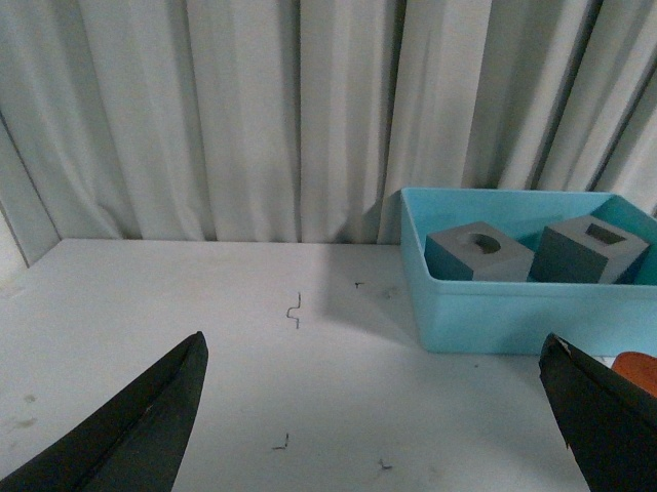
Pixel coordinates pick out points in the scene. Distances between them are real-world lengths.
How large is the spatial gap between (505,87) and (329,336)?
0.393 meters

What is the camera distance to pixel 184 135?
0.558 m

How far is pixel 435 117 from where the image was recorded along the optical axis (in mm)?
526

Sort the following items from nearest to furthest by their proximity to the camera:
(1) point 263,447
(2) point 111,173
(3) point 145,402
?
(3) point 145,402 < (1) point 263,447 < (2) point 111,173

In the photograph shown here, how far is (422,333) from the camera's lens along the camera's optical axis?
0.455 metres

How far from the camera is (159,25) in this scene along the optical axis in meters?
0.477

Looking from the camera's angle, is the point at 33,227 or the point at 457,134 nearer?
the point at 457,134

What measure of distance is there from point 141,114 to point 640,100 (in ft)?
2.152

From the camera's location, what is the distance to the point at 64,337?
1.551 feet

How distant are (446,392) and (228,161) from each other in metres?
0.403

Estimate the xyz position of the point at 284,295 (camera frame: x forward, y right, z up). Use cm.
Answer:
(54.2, -5.7, -5.8)

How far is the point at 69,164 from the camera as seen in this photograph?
0.574 meters

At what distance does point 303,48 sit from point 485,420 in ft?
1.477

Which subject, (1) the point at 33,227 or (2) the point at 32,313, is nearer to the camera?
(2) the point at 32,313

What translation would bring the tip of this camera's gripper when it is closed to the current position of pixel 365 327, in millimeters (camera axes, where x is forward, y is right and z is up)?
(391, 36, -69)

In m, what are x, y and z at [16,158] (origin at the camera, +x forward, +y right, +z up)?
(0.569, -0.437, 0.132)

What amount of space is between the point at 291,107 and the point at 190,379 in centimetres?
49.6

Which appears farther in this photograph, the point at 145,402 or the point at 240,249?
the point at 240,249

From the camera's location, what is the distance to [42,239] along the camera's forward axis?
62.0 cm

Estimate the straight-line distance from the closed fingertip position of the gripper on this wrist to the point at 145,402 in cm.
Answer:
5.1

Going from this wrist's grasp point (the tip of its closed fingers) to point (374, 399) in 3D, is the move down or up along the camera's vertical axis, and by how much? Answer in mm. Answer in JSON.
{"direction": "down", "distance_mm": 125}

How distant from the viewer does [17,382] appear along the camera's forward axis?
0.418m

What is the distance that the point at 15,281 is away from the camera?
0.558 metres

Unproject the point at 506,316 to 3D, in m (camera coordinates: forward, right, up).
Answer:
(0.419, 0.183, -0.066)

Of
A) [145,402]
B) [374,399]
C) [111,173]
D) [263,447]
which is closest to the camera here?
[145,402]

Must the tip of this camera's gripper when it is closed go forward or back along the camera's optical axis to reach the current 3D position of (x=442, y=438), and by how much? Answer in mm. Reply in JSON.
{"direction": "forward", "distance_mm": 267}

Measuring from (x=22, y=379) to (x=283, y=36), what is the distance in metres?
0.476
